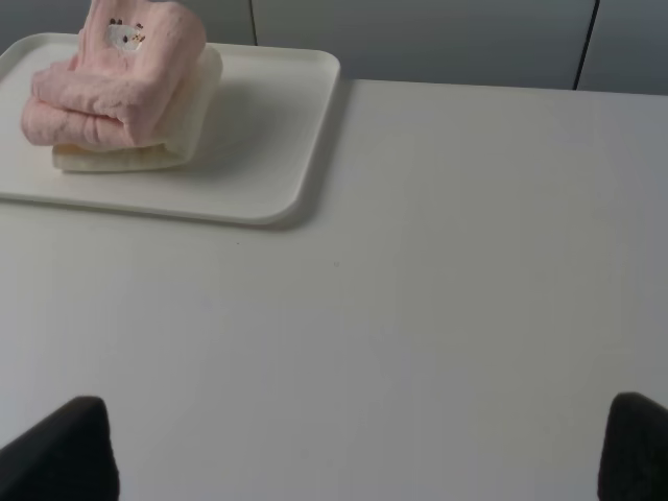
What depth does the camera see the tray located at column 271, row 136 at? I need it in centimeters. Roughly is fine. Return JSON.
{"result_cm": 60}
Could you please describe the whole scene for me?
A white tray sits at the upper left of a plain, pale surface, holding a folded pink cloth with a small embroidered animal face on top of a folded cream cloth. The rest of the surface is empty, with grey panels behind it. Two dark gripper fingers show at the lower left and lower right edges.
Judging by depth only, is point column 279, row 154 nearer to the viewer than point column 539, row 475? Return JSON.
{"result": false}
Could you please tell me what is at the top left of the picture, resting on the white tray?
It is a pink folded cloth lying on a cream folded cloth.
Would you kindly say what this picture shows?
The picture shows folded pink and cream cloths on a white tray, on an otherwise empty pale surface, with dark gripper fingers at the lower edges.
